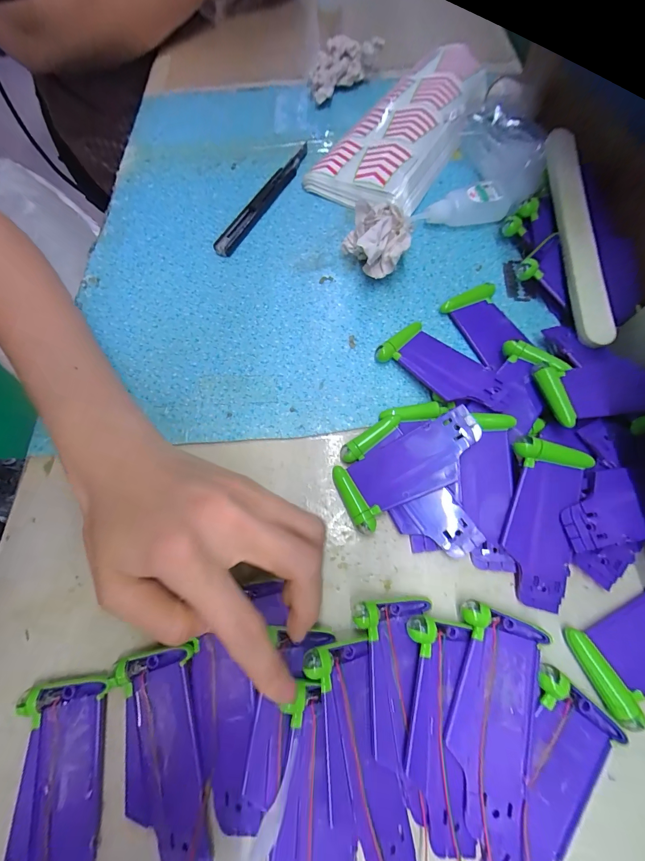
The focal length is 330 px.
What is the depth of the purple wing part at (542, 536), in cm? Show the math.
Edge pixels: (558, 443), (521, 603)
Real size ≈ 9.2 cm
Size in pixels = √((558 − 521)² + (603 − 443)²) = 164 px
Depth = focal length × real size / size in pixels = 330 × 9.2 / 164 = 18.5 cm
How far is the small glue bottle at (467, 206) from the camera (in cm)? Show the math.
Edge pixels: (412, 216), (511, 205)
Real size ≈ 8.5 cm
Size in pixels = √((511 − 412)² + (216 − 205)²) = 100 px
Depth = focal length × real size / size in pixels = 330 × 8.5 / 100 = 28.1 cm
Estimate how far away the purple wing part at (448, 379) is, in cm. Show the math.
Edge pixels: (389, 338), (541, 411)
Real size ≈ 11.4 cm
Size in pixels = √((541 − 389)² + (411 − 338)²) = 169 px
Depth = focal length × real size / size in pixels = 330 × 11.4 / 169 = 22.3 cm
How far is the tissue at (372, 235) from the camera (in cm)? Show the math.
Edge pixels: (392, 204), (366, 275)
Real size ≈ 5.8 cm
Size in pixels = √((392 − 366)² + (275 − 204)²) = 76 px
Depth = focal length × real size / size in pixels = 330 × 5.8 / 76 = 25.2 cm
